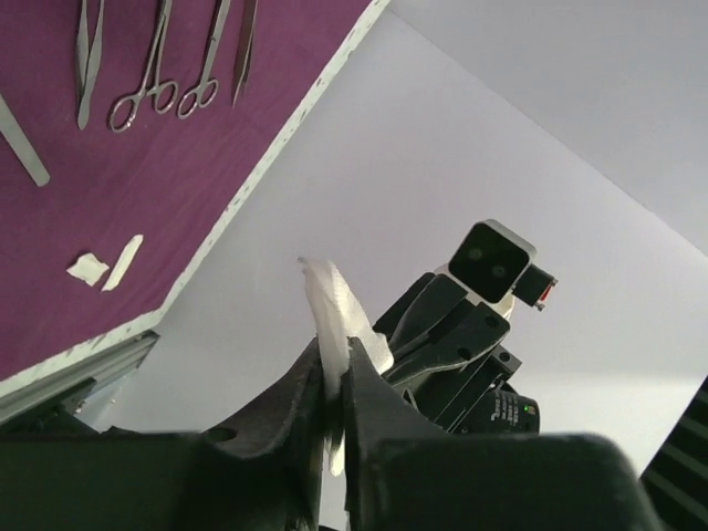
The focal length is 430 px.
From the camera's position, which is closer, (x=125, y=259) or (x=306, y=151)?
(x=125, y=259)

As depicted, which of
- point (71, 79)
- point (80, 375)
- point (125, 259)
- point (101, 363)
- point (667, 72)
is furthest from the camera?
point (667, 72)

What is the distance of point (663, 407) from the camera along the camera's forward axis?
2.768 feet

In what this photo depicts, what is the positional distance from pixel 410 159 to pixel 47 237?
0.610 metres

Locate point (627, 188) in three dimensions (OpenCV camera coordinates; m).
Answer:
(0.521, -0.157, 0.834)

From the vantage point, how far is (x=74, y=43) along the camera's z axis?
0.215 metres

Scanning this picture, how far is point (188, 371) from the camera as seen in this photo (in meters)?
0.797

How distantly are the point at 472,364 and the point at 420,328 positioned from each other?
4.2 cm

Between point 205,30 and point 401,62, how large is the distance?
1.797 feet

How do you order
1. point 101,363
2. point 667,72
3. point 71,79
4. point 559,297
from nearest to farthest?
1. point 71,79
2. point 101,363
3. point 667,72
4. point 559,297

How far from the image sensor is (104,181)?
31.8cm

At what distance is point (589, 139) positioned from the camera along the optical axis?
2.620 ft

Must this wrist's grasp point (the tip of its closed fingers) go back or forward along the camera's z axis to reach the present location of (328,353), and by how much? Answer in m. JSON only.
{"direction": "back", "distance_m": 0.030}

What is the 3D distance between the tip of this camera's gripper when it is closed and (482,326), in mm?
118

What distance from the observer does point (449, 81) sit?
79.1 cm

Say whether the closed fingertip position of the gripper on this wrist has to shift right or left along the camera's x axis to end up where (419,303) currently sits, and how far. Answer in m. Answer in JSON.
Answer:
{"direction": "right", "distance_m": 0.041}

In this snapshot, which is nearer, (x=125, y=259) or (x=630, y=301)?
(x=125, y=259)

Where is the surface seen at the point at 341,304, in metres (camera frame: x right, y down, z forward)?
(-0.006, 0.011, 0.131)

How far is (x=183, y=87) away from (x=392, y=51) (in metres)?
0.552

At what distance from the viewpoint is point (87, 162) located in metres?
0.286

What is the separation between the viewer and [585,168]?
81.2cm

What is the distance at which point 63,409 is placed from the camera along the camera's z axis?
1.723 ft

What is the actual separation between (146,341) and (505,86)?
0.794m

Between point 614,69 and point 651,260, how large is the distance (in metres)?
0.364

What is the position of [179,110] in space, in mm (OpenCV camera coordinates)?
(-146, -128, 345)

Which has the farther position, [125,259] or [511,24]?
[511,24]

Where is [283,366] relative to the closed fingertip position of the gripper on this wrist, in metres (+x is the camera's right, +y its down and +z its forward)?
(-0.136, 0.158, 0.656)
